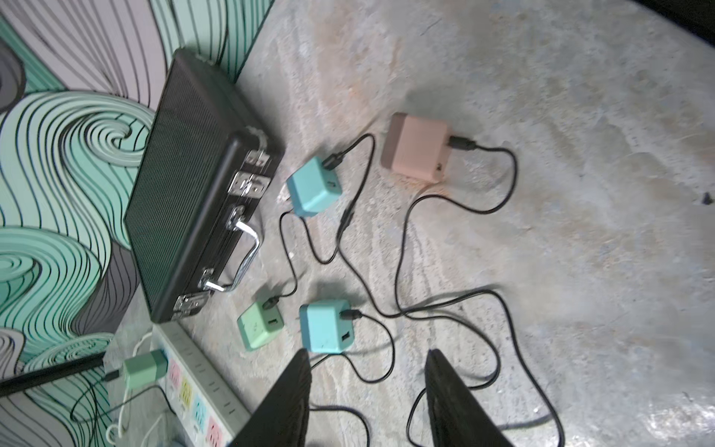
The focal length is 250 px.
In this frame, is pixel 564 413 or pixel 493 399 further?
pixel 493 399

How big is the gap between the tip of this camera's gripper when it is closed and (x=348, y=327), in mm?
147

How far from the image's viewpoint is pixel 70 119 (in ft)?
1.094

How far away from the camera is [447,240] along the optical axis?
19.7 centimetres

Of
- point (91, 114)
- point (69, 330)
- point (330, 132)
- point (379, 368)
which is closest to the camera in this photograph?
point (379, 368)

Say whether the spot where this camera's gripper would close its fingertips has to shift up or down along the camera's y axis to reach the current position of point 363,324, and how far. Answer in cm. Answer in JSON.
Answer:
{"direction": "down", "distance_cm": 3.9}

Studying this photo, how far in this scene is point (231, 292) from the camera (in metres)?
0.357

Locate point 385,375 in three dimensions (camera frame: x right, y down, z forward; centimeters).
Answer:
(1.8, 11.7, 20.3)

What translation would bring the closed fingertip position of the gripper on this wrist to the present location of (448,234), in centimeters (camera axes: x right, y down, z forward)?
(6.6, -4.1, 10.1)

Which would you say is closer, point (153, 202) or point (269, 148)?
point (269, 148)

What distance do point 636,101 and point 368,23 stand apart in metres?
0.211

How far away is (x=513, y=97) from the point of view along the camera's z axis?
0.173 m

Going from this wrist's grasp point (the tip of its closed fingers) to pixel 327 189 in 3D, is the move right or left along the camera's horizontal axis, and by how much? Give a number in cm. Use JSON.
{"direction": "left", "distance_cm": 3.4}

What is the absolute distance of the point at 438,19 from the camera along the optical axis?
20.2 cm

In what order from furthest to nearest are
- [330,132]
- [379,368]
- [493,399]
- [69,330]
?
[69,330], [330,132], [379,368], [493,399]

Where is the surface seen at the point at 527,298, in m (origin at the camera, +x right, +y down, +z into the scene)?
(0.109, 0.048, 0.168)

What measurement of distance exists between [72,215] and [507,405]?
2.153 feet

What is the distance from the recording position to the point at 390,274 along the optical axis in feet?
0.727

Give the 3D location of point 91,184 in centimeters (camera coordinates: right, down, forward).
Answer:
(-44.0, -5.5, 40.4)

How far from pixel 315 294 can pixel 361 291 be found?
0.059 meters

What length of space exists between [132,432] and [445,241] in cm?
78.7

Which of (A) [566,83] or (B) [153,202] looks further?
(B) [153,202]

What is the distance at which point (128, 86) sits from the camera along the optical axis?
34.3 centimetres

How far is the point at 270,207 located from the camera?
1.033 feet

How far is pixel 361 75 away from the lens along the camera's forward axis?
9.53 inches

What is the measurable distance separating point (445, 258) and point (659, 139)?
0.134 meters

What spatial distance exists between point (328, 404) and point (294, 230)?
174 millimetres
